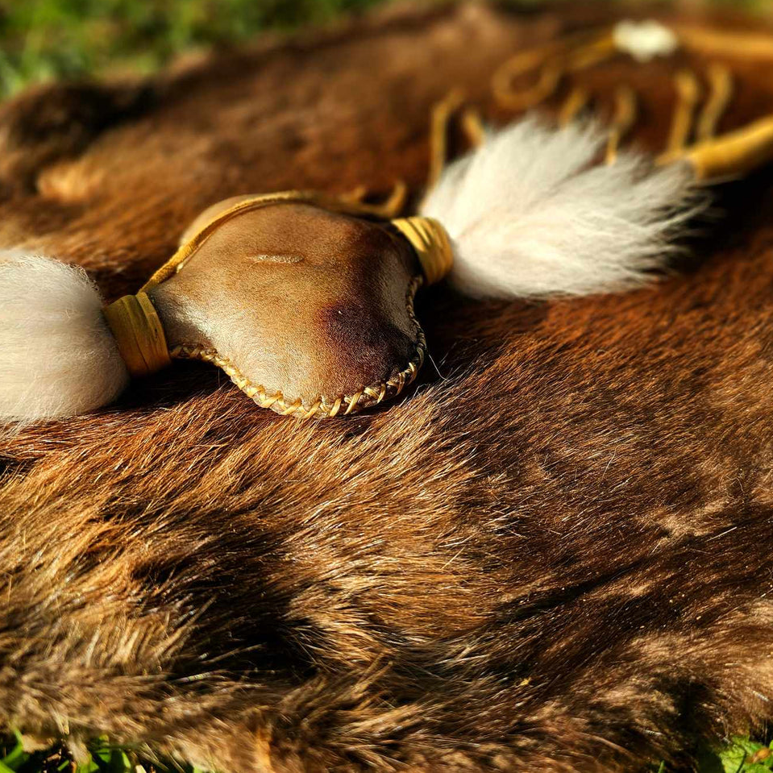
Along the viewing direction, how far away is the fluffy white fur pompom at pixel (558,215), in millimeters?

Approximately 431mm

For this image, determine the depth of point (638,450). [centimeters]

Approximately 39.4cm

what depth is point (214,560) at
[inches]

Approximately 14.2in

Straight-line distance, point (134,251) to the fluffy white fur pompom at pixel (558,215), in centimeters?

Approximately 16.2cm

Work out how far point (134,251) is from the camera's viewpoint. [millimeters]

Approximately 440mm

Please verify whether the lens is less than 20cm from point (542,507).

No

